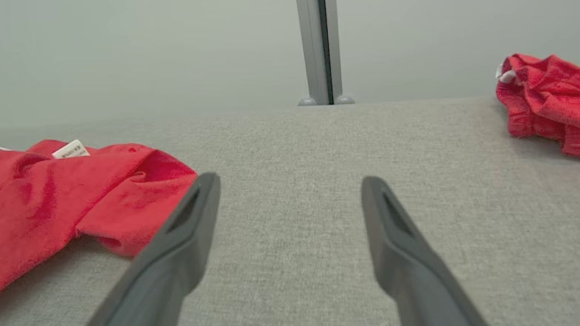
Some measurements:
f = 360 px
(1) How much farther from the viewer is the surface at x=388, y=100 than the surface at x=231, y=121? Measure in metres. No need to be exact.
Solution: About 0.28 metres
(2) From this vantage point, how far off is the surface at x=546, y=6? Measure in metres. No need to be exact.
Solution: About 0.54 metres
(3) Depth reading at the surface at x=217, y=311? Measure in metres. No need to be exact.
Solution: About 0.19 metres
